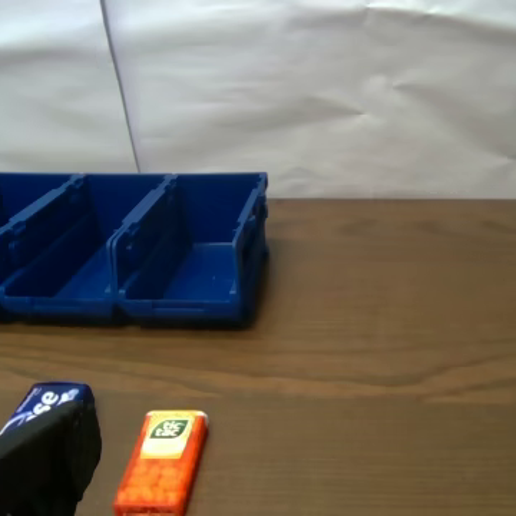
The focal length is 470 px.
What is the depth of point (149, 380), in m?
0.342
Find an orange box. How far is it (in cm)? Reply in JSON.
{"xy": [156, 485], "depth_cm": 25.1}
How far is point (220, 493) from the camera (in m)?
0.264
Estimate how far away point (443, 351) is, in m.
0.362
